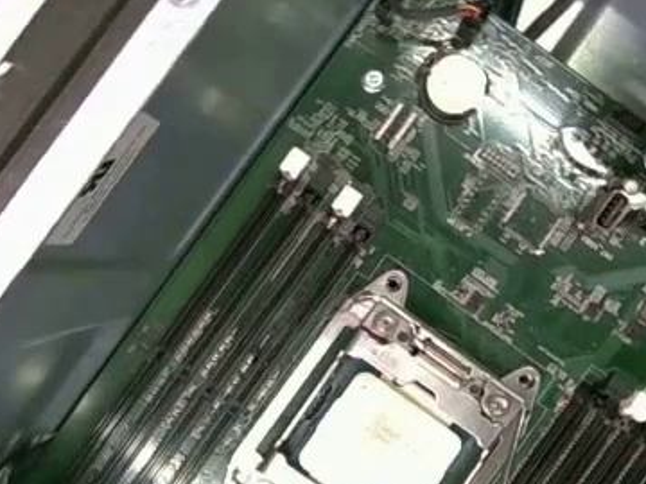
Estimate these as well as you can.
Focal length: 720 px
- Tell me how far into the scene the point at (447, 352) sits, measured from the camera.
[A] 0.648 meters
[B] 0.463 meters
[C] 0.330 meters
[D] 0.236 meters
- D
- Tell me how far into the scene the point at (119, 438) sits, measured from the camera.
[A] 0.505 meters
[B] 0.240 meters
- B
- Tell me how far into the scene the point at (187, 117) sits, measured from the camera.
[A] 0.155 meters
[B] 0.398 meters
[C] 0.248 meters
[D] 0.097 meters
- A
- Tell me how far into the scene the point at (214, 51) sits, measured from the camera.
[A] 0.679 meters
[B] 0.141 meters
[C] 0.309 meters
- B
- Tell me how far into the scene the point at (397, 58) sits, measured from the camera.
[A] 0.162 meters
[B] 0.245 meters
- B
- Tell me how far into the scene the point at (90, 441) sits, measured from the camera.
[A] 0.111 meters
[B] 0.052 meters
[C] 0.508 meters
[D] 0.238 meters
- D
